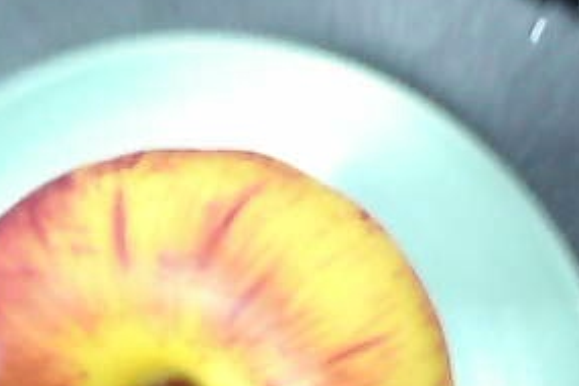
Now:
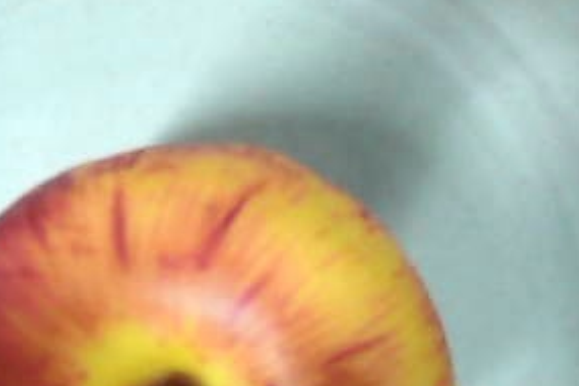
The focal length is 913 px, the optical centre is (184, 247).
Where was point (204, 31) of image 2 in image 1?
hidden
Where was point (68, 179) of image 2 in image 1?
moved
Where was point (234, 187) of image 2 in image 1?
moved
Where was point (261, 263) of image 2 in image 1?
moved
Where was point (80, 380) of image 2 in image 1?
moved
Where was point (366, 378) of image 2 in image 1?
moved
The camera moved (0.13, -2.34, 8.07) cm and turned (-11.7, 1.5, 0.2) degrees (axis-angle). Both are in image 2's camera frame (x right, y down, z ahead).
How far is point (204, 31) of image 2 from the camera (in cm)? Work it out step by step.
Match in image 1: hidden, so can't triangulate
Depth by eye ~ 16.2 cm
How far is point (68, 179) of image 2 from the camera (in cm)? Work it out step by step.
Match in image 1: it moved, so can't triangulate
Depth by eye ~ 10.9 cm
